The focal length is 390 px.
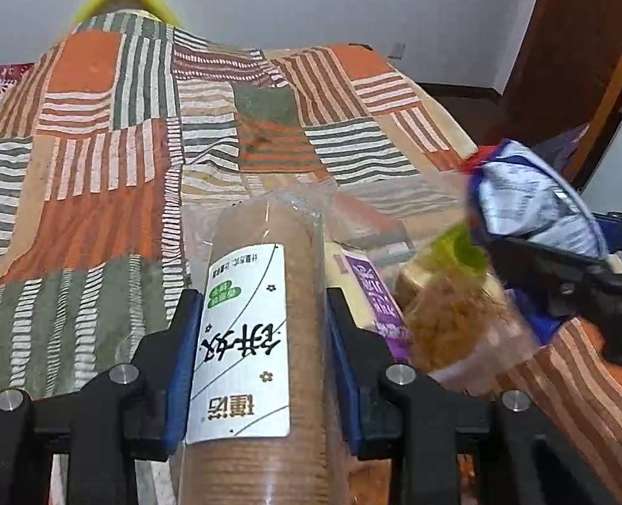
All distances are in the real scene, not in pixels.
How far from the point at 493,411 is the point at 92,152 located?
52.7 centimetres

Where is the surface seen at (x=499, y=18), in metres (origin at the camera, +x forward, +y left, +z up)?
(1.747, -1.120, 1.262)

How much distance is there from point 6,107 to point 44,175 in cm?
19.2

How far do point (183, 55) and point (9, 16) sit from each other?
0.993 m

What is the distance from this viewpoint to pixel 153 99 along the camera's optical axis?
0.506 m

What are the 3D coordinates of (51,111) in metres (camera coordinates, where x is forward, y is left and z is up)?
(0.459, 0.381, 0.200)

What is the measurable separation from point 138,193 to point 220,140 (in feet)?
0.504

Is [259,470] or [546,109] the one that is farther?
[546,109]

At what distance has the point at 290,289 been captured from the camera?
0.343 feet

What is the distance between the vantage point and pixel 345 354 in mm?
92

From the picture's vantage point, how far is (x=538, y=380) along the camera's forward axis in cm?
26.0

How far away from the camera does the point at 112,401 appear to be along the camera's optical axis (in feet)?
0.222

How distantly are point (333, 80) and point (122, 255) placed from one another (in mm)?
517

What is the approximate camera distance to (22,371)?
21.8 cm

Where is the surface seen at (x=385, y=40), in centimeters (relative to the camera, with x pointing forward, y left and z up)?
(165.5, -38.0, 99.1)

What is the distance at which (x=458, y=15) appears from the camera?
5.452ft

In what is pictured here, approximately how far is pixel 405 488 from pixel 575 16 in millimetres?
2284

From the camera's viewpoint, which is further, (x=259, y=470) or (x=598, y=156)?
(x=598, y=156)

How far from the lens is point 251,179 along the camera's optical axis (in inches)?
18.48

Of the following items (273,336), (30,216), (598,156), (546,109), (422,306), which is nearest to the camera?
(273,336)

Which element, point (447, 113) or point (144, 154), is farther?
point (447, 113)

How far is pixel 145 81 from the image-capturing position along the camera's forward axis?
1.751 feet

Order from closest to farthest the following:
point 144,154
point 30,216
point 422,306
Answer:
1. point 422,306
2. point 30,216
3. point 144,154
